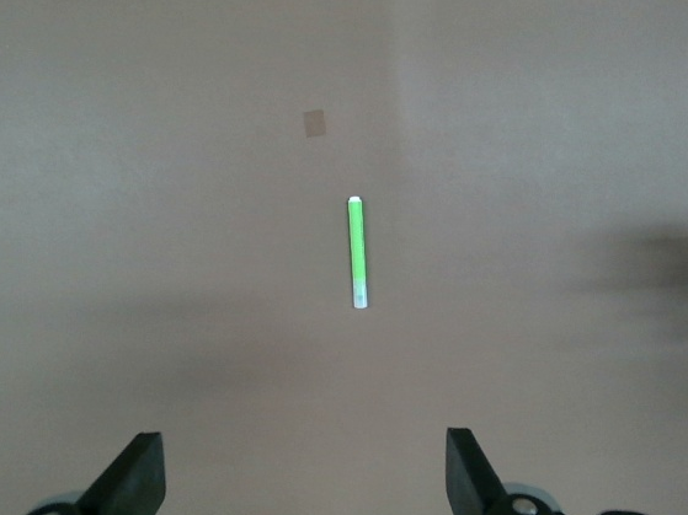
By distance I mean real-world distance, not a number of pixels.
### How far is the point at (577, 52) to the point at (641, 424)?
Approx. 46 cm.

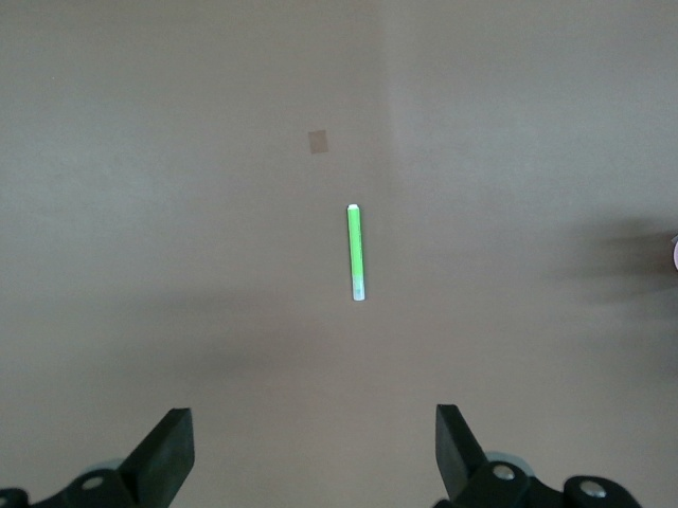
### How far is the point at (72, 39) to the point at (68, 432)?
Approx. 56 cm.

